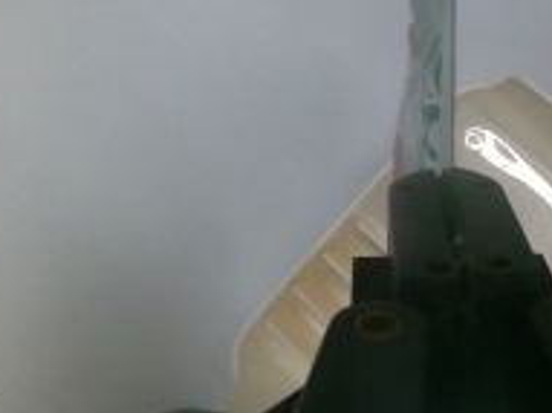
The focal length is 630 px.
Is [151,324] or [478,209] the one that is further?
[151,324]

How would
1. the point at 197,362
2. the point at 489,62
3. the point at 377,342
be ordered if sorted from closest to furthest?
the point at 377,342
the point at 489,62
the point at 197,362

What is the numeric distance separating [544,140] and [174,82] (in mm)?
243

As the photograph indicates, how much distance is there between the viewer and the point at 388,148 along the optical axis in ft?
1.315

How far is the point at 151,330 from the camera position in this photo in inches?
17.54

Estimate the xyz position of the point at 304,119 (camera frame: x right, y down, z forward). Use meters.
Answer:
(0.020, -0.057, 0.413)

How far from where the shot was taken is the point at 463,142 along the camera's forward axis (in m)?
0.387

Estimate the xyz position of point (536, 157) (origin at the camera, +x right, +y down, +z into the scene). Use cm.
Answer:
(16.3, -3.1, 37.3)

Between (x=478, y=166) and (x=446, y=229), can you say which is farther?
(x=478, y=166)

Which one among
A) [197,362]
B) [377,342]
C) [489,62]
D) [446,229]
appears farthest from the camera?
[197,362]

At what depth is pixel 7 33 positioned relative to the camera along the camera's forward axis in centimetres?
46.3

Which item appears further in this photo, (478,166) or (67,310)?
(67,310)

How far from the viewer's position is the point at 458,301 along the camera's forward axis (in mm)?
83

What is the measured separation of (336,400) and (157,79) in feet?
1.305

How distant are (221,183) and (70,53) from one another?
13.7cm

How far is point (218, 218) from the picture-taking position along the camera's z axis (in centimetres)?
43.1

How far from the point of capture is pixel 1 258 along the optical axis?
47.0 centimetres

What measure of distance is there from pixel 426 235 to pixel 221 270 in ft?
1.125

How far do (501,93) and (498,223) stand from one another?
10.42 inches

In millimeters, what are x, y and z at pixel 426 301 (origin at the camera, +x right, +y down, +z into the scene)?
(20, 13, 84)

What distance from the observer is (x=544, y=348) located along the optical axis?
0.066 m

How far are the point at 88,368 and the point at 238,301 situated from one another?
0.378ft

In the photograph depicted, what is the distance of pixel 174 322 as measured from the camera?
441mm
